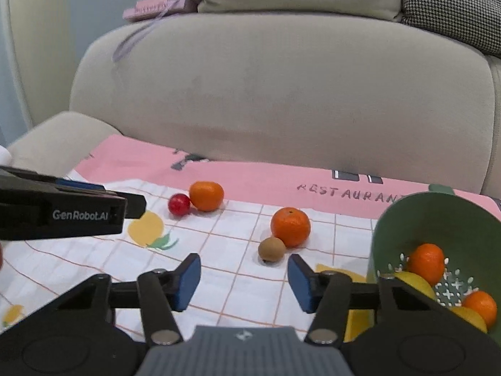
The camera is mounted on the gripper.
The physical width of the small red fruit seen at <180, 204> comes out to 2.9 cm.
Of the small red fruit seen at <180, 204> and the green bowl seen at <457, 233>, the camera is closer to the green bowl.
